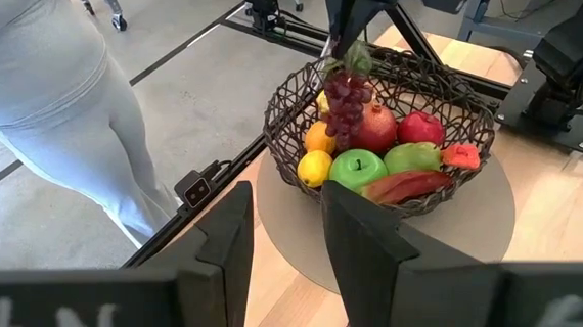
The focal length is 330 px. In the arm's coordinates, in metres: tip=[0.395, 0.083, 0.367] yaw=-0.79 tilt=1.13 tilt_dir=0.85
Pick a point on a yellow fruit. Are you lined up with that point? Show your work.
Yellow fruit: at (314, 165)
Going straight down, the gripper lands: below the picture
Offset right in the picture ≈ 0.026 m
Offset up in the picture ≈ 0.251 m
Picture right, in the arm's axes = (cos(yaw), sin(yaw)) = (cos(-0.79), sin(-0.79)) = (0.704, -0.710)
Picture up, in the arm's axes = (-sin(yaw), cos(yaw)) = (0.710, 0.704)
Move = offset right * picture right + offset up * picture up = 0.026 * (0.704, -0.710) + 0.251 * (0.710, 0.704) = (0.197, 0.158) m
Target = tip + move = (0.395, 0.083) + (0.197, 0.158) = (0.592, 0.241) m
Length of the move = sqrt(0.197^2 + 0.158^2) = 0.253 m
Lined up (within 0.02 m)? 0.253 >= 0.02, so no
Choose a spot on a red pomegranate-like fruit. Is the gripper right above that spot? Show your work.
Red pomegranate-like fruit: at (420, 128)
Going straight down, the gripper lands: below the picture
Offset right in the picture ≈ 0.190 m
Offset up in the picture ≈ 0.291 m
Picture right, in the arm's axes = (cos(yaw), sin(yaw)) = (cos(-0.79), sin(-0.79)) = (0.704, -0.710)
Picture up, in the arm's axes = (-sin(yaw), cos(yaw)) = (0.710, 0.704)
Move = offset right * picture right + offset up * picture up = 0.190 * (0.704, -0.710) + 0.291 * (0.710, 0.704) = (0.340, 0.070) m
Target = tip + move = (0.395, 0.083) + (0.340, 0.070) = (0.735, 0.153) m
Length of the move = sqrt(0.340^2 + 0.070^2) = 0.347 m
Lined up (within 0.02 m)? 0.347 >= 0.02, so no
